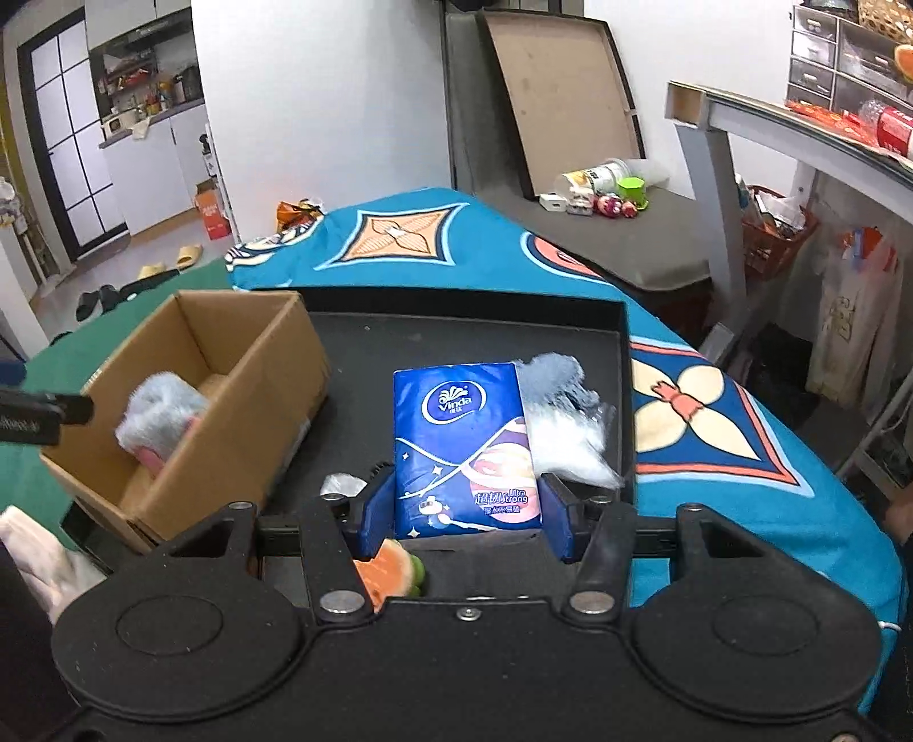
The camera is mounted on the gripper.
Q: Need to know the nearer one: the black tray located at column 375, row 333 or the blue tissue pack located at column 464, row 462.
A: the blue tissue pack
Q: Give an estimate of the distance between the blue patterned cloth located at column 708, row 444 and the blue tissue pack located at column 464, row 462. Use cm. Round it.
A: 24 cm
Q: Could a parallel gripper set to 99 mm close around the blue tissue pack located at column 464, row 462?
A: yep
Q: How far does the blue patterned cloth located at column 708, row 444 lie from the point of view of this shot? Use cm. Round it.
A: 28 cm
